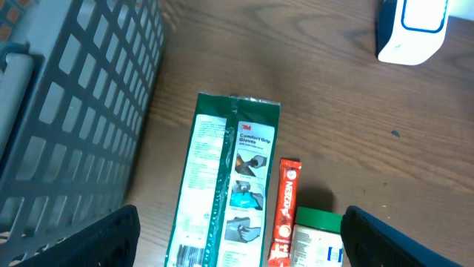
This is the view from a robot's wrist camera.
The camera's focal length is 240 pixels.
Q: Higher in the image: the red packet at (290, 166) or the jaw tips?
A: In the image, the red packet at (290, 166) appears higher than the jaw tips.
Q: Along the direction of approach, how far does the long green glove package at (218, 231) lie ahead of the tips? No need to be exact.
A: About 18 centimetres along the axis.
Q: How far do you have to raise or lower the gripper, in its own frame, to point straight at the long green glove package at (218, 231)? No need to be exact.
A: Move 20 centimetres down.
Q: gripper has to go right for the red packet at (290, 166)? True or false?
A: True
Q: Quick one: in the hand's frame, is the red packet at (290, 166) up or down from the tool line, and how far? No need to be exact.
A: Move the gripper 14 centimetres down.
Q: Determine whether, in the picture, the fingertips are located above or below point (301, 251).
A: The fingertips appear above point (301, 251) in the picture.
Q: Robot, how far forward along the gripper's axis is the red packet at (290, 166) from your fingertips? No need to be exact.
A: About 25 centimetres, forward only.
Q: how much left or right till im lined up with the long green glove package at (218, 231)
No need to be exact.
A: 3 centimetres left or so.
